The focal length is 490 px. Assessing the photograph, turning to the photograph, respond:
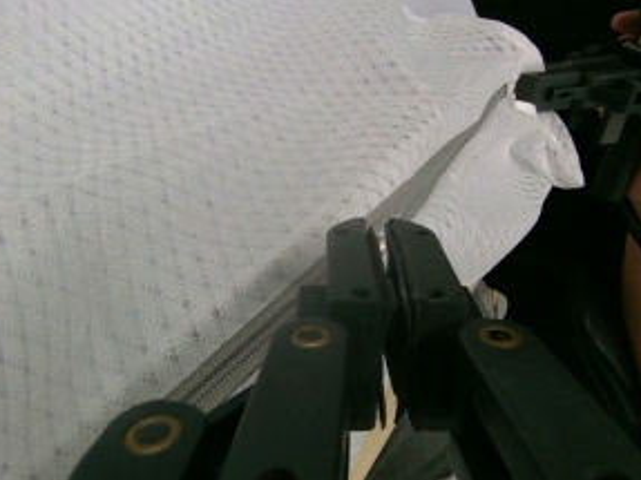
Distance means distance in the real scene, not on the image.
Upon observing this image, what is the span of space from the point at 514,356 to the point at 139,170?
13.6 cm

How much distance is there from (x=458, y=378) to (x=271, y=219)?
9.1 cm

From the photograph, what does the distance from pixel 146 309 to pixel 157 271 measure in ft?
0.040

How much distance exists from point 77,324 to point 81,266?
0.055ft

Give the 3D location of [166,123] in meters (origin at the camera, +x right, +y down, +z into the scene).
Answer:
(-0.056, -0.042, 0.175)

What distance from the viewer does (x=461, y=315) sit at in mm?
78

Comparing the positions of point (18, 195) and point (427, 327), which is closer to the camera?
point (427, 327)

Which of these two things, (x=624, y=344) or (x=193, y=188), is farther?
(x=624, y=344)

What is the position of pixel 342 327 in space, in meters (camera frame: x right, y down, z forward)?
(0.003, 0.013, 0.072)

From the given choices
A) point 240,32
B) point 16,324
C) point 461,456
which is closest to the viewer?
point 461,456

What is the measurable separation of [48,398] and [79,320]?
20 mm

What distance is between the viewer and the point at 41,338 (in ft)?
0.396

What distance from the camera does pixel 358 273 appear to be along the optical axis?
0.291ft

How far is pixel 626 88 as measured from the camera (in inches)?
8.83

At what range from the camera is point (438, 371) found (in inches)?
3.09

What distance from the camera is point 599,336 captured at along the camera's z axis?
39.8 centimetres

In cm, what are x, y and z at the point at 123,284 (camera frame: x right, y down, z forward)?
(-5.4, 1.2, 13.4)

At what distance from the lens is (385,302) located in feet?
0.285

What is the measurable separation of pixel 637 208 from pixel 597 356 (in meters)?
0.150

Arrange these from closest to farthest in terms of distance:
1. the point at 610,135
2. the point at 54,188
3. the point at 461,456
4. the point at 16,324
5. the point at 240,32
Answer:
the point at 461,456 < the point at 16,324 < the point at 54,188 < the point at 240,32 < the point at 610,135

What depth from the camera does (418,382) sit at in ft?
0.259

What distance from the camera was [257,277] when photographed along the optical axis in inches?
5.32

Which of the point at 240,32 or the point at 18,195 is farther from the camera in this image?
the point at 240,32
